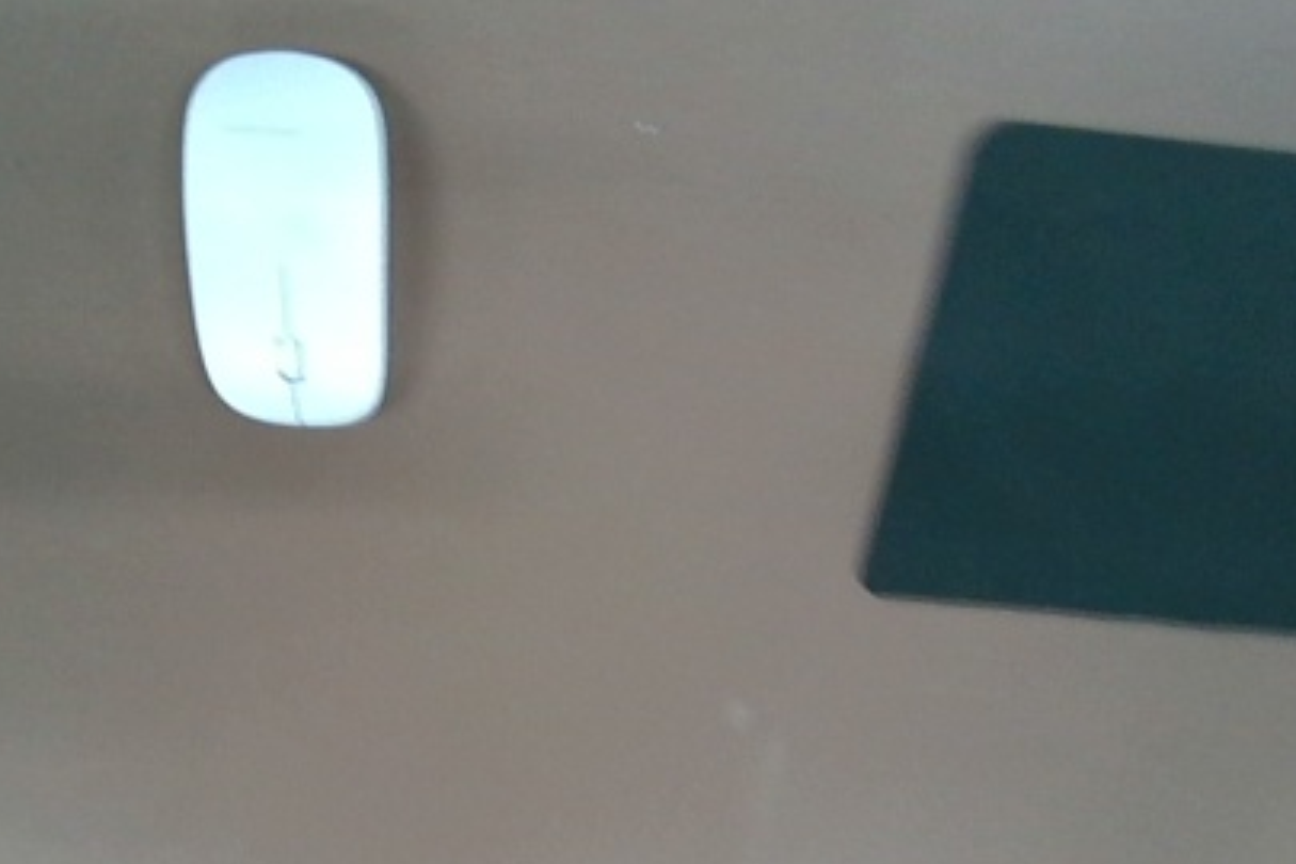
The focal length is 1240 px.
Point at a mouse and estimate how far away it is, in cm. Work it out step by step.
Location: (289, 168)
Endpoints: (286, 49), (286, 423)
Span in the image = 423 − 49 = 374 px
True span ≈ 11.3 cm
Distance = focal length × true span / span in the image = 1240 × 11.3 / 374 = 37.5 cm
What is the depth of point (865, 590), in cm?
44.5
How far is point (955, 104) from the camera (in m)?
0.36
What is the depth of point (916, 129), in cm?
36.4
